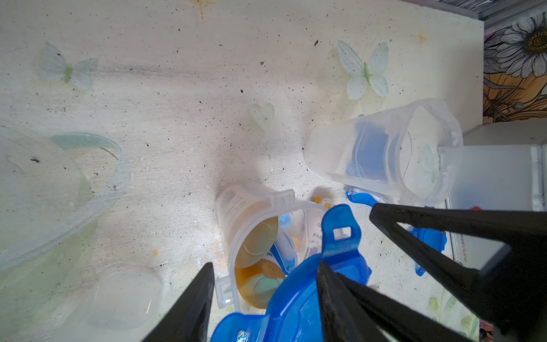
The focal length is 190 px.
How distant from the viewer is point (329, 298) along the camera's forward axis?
0.079 m

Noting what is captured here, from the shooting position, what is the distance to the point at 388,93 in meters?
0.325

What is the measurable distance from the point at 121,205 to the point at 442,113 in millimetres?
312

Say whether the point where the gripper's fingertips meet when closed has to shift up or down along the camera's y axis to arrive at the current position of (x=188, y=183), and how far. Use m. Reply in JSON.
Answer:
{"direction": "up", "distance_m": 0.031}

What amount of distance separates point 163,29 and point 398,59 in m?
0.360

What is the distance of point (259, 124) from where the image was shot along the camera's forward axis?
0.818 ft

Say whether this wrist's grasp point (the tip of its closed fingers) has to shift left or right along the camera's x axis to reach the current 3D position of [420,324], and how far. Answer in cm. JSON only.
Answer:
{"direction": "right", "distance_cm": 5.2}

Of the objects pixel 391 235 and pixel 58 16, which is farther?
pixel 58 16

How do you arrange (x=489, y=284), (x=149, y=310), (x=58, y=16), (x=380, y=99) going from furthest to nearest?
(x=380, y=99) > (x=149, y=310) > (x=58, y=16) > (x=489, y=284)

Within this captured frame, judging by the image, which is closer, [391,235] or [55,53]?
[391,235]

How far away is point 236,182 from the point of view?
0.242 m

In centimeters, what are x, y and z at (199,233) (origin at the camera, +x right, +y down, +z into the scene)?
(-8.1, 7.6, 22.9)

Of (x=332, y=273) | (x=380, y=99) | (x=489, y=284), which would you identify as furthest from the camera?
(x=380, y=99)

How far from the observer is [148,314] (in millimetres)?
214

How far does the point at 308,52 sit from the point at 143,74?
0.683 ft

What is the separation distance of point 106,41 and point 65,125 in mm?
87

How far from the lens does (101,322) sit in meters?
0.199

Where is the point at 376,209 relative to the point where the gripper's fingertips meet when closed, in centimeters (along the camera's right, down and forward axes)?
(7.6, -2.1, 3.9)

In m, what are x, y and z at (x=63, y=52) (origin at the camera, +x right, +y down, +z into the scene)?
(-0.191, -0.099, 0.179)

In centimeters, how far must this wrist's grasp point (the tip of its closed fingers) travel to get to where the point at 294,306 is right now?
2.2

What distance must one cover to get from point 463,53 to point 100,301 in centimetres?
69.8

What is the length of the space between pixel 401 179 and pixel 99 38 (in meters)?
0.301

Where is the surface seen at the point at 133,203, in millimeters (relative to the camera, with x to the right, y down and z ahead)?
(-142, 38, 204)

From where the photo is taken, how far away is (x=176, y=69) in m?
0.213

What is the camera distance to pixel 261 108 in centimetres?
24.9

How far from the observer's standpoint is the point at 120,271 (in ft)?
0.665

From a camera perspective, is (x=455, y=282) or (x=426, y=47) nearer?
(x=455, y=282)
